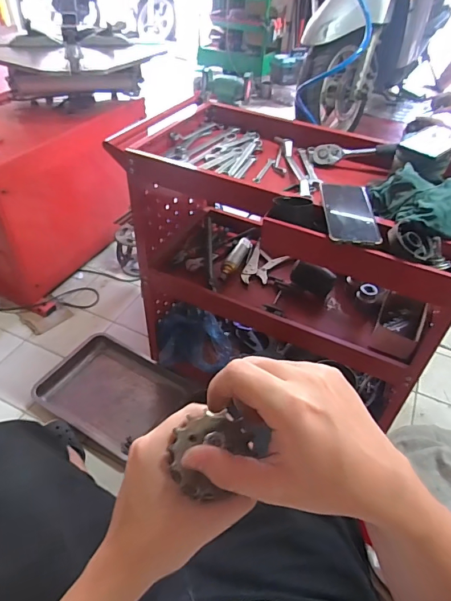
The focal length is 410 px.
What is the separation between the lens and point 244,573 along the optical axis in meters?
0.428

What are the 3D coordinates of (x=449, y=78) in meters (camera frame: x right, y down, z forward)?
(1.076, -1.065, 1.966)

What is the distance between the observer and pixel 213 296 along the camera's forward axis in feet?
3.187

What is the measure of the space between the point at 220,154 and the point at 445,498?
974mm

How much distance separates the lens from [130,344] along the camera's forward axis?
1.287 metres

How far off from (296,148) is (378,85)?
0.853 metres

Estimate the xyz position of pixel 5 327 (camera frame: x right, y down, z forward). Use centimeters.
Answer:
(-71.2, 8.8, 132.9)

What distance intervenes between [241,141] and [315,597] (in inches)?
33.16

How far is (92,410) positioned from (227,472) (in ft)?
3.234

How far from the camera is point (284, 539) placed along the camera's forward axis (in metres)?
0.447

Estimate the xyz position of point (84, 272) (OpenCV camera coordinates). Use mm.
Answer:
(-535, -107, 1555)

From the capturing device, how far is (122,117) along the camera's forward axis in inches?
57.27

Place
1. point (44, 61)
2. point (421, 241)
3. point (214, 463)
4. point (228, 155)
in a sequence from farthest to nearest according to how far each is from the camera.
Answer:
point (44, 61), point (228, 155), point (421, 241), point (214, 463)

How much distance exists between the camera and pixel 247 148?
0.900 meters

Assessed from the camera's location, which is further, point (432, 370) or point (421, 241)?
point (432, 370)

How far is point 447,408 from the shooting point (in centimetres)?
119.5

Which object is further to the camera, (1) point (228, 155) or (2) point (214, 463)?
(1) point (228, 155)

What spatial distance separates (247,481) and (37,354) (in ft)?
3.862

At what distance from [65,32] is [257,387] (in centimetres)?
139.0

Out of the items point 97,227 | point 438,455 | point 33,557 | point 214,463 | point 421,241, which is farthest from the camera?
point 97,227

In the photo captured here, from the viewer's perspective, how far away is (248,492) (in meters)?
0.236

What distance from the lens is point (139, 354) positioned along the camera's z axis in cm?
125.9
